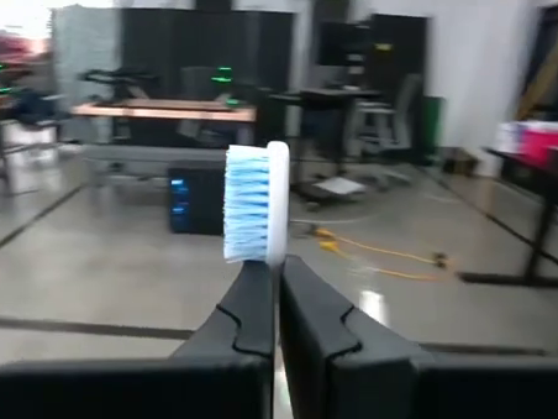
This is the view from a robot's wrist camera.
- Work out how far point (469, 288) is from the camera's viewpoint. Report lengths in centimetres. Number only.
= 238
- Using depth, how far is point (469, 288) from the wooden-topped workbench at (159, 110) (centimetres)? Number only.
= 218
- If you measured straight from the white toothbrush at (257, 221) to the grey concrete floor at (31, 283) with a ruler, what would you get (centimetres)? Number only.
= 236
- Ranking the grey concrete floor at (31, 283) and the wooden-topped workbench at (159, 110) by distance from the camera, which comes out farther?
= wooden-topped workbench
